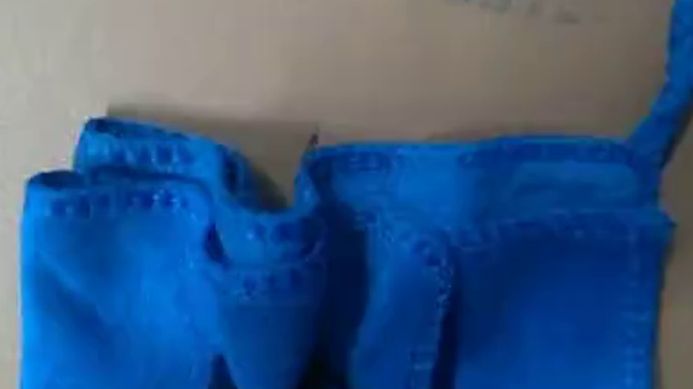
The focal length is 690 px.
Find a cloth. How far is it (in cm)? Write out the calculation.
Location: (472, 282)
Opposite edges: (78, 144), (668, 233)
Apparent span = sqrt((668 - 78)**2 + (233 - 144)**2) = 597 px
Actual span ~ 12.6 cm
Distance = focal length * actual span / apparent span = 690 * 12.6 / 597 = 14.6 cm
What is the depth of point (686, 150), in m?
0.15
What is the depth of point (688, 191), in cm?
15.3
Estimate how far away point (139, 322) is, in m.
0.14
